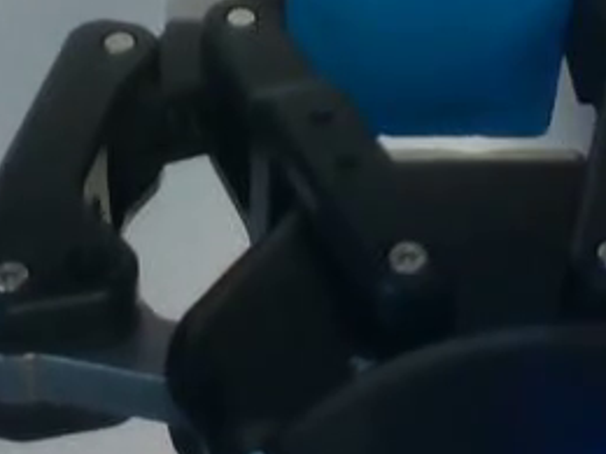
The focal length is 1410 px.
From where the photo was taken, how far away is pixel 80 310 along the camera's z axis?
15.2 cm

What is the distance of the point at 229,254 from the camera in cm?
44.9

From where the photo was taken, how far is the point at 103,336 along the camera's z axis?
0.510 ft

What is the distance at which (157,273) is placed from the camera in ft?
1.486

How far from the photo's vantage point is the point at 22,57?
1.312ft
